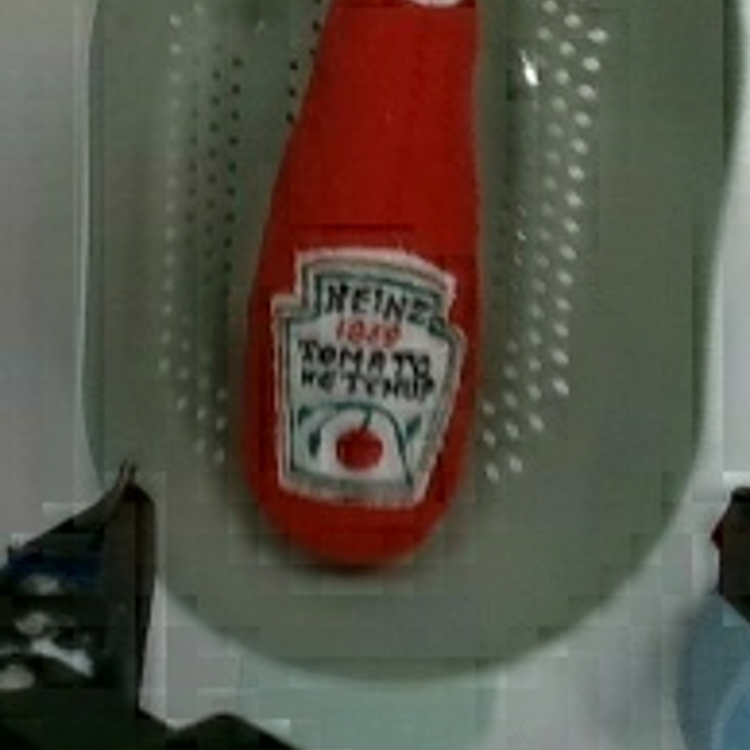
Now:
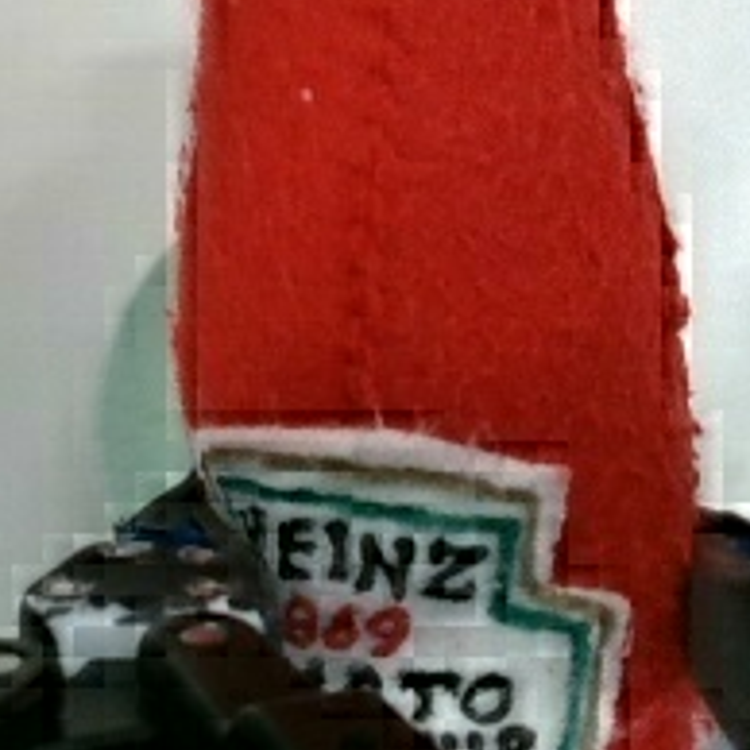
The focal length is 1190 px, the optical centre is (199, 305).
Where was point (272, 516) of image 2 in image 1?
moved
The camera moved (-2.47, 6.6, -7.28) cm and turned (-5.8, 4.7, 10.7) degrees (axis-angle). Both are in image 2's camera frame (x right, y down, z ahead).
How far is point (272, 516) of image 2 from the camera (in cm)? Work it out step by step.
Same point in image 1: it moved, so can't triangulate
Depth: about 13.8 cm
